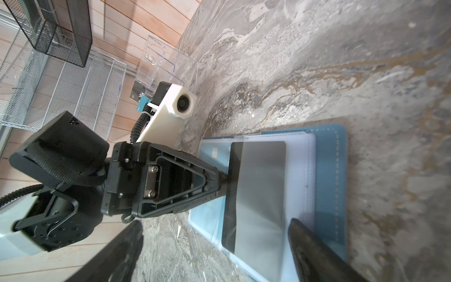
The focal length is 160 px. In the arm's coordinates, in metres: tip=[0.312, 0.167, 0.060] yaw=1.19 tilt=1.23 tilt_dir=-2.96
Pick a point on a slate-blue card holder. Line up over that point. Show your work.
Slate-blue card holder: at (329, 186)
Going straight down, the gripper lands at: (254, 226)
Gap right in the image ≈ 0.052 m
Gap up in the image ≈ 0.018 m
Image right, in the arm's axes = (cos(yaw), sin(yaw)) = (cos(1.19), sin(1.19)) = (0.372, 0.928)
Image up, in the arm's axes = (-sin(yaw), cos(yaw)) = (-0.928, 0.372)
Move = gap right × image right + gap up × image up = 0.052 × (0.372, 0.928) + 0.018 × (-0.928, 0.372) = (0.003, 0.055) m
New position = tip + move = (0.312, 0.167) + (0.003, 0.055) = (0.315, 0.222) m
Distance to move = √(0.003² + 0.055²) = 0.055 m
Lined up to begin with (within 0.02 m)? 0.055 ≥ 0.02, so no
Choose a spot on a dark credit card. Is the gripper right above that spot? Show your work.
Dark credit card: at (258, 195)
Going straight down, the gripper lands at: (254, 226)
Gap right in the image ≈ 0.008 m
Gap up in the image ≈ 0.018 m
Image right, in the arm's axes = (cos(yaw), sin(yaw)) = (cos(1.19), sin(1.19)) = (0.372, 0.928)
Image up, in the arm's axes = (-sin(yaw), cos(yaw)) = (-0.928, 0.372)
Move = gap right × image right + gap up × image up = 0.008 × (0.372, 0.928) + 0.018 × (-0.928, 0.372) = (-0.014, 0.014) m
New position = tip + move = (0.312, 0.167) + (-0.014, 0.014) = (0.298, 0.181) m
Distance to move = √((-0.014)² + 0.014²) = 0.01980 m
Lined up (within 0.02 m)? 0.01980 < 0.02, so yes
